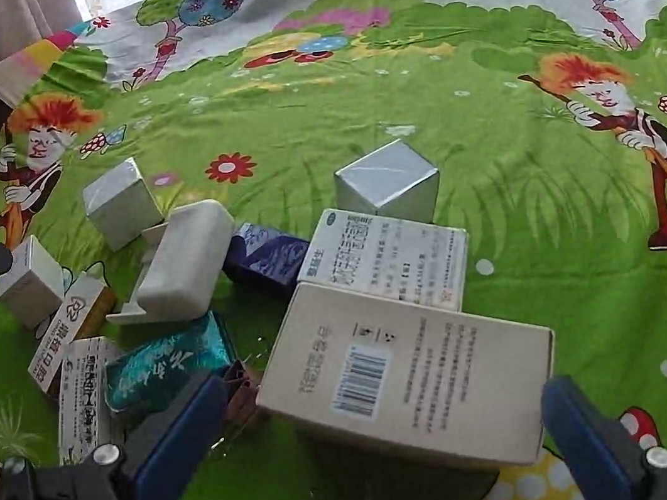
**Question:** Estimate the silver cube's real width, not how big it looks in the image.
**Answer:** Around 5.1 cm.

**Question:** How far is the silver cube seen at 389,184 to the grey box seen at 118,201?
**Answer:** Around 17.3 cm.

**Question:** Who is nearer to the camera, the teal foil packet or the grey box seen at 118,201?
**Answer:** The teal foil packet.

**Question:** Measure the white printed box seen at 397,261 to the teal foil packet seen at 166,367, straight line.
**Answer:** Around 11.6 cm.

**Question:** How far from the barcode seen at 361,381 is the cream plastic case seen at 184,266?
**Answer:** Around 9.9 cm.

